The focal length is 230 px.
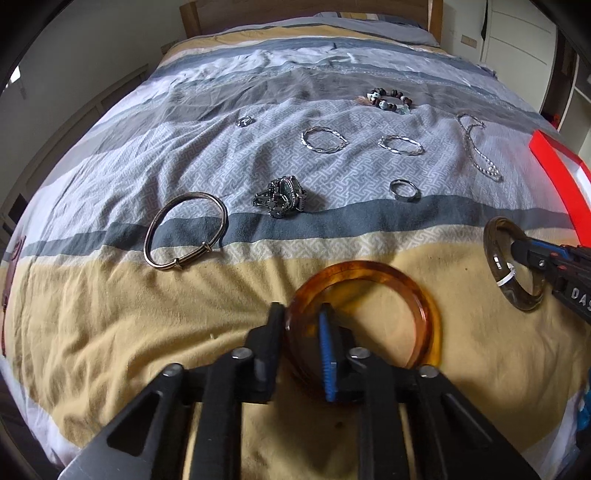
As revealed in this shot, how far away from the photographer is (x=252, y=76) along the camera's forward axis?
331mm

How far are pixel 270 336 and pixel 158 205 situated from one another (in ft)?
0.487

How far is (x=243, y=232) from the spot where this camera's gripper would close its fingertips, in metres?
0.059

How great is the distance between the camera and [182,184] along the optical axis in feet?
0.560

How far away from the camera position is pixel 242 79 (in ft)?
1.081

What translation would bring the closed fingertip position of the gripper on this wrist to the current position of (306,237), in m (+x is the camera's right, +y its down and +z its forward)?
(0.004, -0.043, 0.002)

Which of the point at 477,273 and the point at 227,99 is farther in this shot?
the point at 227,99

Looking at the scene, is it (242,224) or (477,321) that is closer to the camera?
(477,321)

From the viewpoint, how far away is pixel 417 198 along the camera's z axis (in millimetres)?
141

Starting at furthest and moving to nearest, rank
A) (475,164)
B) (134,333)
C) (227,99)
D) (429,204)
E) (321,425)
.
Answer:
(227,99)
(475,164)
(429,204)
(134,333)
(321,425)

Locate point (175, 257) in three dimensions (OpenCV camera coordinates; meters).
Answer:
(-0.081, 0.004, 0.132)

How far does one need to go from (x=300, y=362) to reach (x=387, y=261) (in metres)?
0.071

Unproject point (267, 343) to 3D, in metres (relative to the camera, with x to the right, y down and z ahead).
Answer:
(-0.013, 0.036, 0.083)

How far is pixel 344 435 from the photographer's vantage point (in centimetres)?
7.5

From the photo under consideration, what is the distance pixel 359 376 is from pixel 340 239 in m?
0.079

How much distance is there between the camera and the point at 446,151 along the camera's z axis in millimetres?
172

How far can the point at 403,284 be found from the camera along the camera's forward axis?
0.108 m

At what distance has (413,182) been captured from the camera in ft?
0.490

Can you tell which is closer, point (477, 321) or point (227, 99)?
point (477, 321)

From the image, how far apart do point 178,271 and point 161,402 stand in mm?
91

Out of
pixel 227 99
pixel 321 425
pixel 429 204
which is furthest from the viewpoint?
pixel 227 99

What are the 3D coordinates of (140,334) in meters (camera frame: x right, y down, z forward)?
(-0.093, 0.049, 0.103)

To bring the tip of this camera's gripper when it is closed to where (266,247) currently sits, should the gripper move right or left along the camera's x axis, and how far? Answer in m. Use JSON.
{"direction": "left", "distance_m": 0.019}

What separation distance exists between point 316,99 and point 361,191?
17.4 cm

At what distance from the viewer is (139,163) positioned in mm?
198

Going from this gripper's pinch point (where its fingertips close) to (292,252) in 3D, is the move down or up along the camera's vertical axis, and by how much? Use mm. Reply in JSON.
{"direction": "up", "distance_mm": 34}

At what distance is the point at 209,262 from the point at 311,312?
66 millimetres
